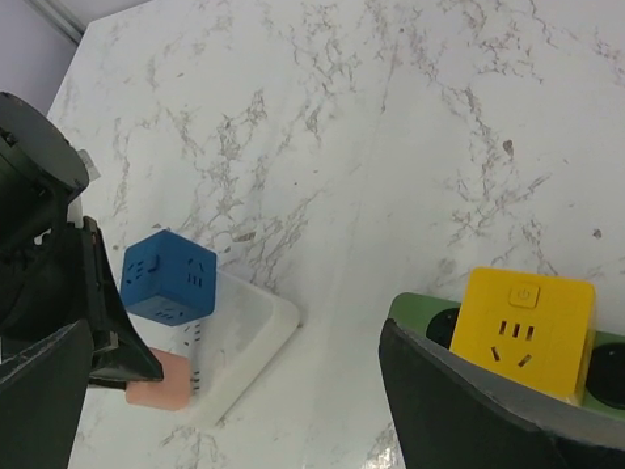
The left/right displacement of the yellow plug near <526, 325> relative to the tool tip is 14.7 centimeters right.
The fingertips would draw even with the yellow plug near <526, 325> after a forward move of 6.1 centimeters.
